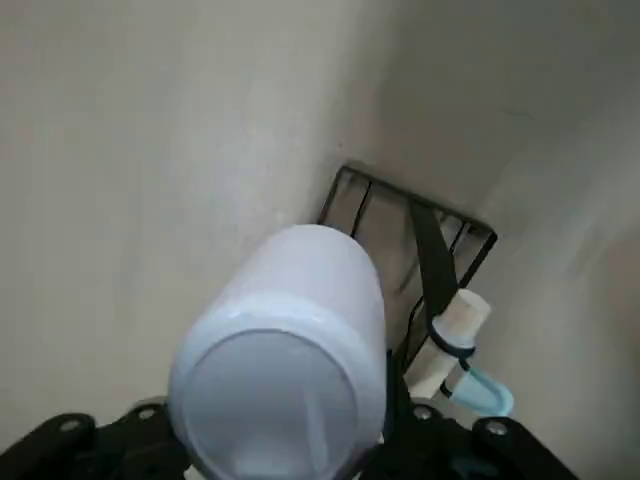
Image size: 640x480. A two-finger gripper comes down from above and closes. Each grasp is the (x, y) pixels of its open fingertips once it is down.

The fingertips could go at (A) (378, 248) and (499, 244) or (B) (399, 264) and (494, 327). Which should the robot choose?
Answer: B

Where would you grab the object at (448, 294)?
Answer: [[389, 295], [491, 317]]

